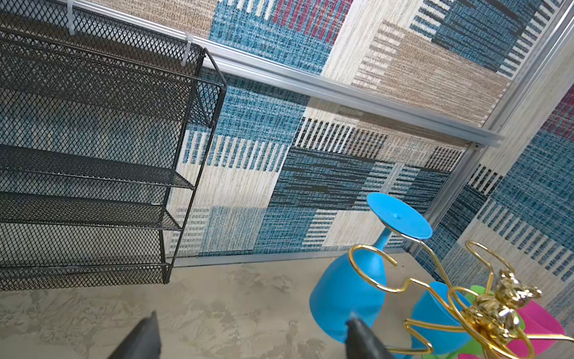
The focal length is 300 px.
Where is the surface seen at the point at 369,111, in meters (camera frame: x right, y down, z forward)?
(0.146, -0.119, 0.559)

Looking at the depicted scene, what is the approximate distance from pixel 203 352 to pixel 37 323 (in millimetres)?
237

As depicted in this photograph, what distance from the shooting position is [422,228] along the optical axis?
1.163 ft

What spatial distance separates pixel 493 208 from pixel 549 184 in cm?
12.3

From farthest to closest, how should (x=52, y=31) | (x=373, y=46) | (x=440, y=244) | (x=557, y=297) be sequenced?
1. (x=440, y=244)
2. (x=557, y=297)
3. (x=373, y=46)
4. (x=52, y=31)

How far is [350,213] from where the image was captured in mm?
809

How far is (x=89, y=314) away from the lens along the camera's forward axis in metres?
0.43

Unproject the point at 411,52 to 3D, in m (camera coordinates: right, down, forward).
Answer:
(0.238, -0.234, 0.602)

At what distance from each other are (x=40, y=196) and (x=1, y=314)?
0.512 feet

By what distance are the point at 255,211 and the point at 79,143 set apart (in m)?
0.36

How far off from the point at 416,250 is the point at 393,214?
723 millimetres

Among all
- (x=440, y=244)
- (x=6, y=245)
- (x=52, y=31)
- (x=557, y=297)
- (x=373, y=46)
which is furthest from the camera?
(x=440, y=244)

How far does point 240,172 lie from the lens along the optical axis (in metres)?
0.58

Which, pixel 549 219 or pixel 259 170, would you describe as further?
pixel 549 219

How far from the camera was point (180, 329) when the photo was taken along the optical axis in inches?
18.36

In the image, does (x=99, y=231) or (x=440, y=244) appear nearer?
(x=99, y=231)

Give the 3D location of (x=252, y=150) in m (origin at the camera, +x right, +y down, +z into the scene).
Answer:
(-0.069, -0.053, 0.563)

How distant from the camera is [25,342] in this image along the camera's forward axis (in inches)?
14.24

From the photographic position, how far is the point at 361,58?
0.56m

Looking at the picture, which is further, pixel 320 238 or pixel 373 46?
pixel 320 238

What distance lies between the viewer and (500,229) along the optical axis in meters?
0.84

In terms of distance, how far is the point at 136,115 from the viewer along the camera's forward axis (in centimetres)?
42.4

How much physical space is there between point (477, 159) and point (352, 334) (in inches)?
36.46
